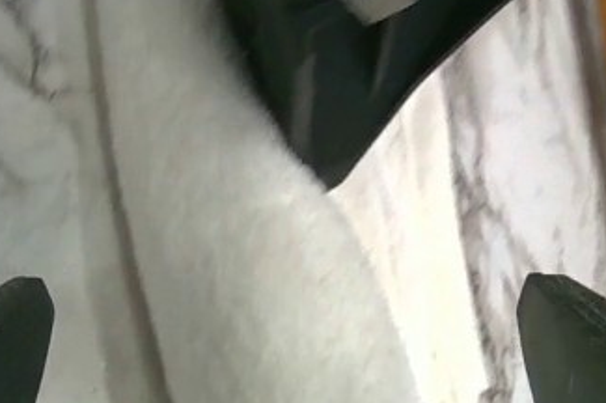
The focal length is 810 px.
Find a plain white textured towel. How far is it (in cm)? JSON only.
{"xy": [280, 344], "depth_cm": 17.6}
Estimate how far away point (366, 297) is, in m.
0.191
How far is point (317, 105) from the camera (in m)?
0.178
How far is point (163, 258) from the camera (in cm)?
18.8
